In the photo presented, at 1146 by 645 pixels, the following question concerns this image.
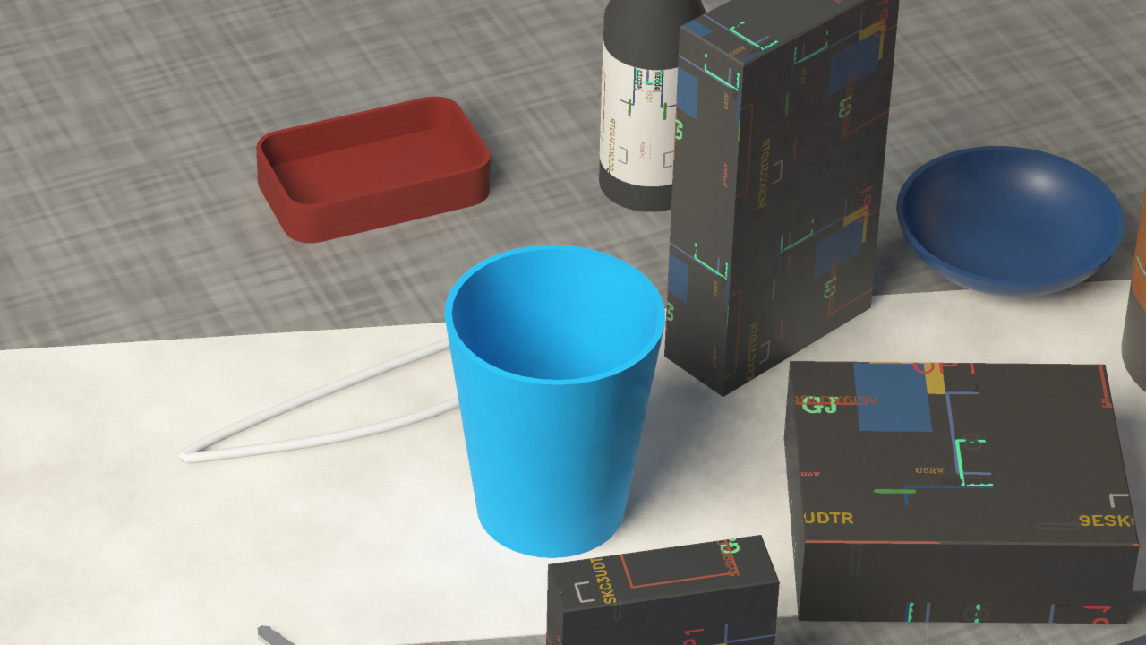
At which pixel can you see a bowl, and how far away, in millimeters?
(1010, 220), 1690 millimeters

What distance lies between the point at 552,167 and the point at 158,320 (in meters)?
0.211

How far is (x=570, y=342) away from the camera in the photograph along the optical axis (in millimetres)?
1525

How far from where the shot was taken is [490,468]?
148.8 centimetres

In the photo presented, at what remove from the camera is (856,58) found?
1.536 meters

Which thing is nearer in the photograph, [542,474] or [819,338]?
[542,474]

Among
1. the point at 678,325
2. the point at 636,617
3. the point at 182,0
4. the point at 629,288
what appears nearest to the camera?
the point at 636,617

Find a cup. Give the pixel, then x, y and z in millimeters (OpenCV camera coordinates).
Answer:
(552, 430), at (-8, 43, 1455)

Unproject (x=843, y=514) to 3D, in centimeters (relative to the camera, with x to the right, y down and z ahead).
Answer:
(10.9, 7.7, 147.1)

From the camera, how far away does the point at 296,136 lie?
1.709 meters

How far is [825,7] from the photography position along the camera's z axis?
151.4cm

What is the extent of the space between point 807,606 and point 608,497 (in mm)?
93

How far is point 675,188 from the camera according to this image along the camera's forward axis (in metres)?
1.553

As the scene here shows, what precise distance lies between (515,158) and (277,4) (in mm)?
173

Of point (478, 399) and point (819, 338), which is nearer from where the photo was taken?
point (478, 399)

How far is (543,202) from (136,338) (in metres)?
0.207

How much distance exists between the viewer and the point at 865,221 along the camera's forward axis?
1604mm

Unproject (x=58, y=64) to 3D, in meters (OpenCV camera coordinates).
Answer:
(-0.250, -0.126, 1.778)

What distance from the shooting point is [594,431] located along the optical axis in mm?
1461
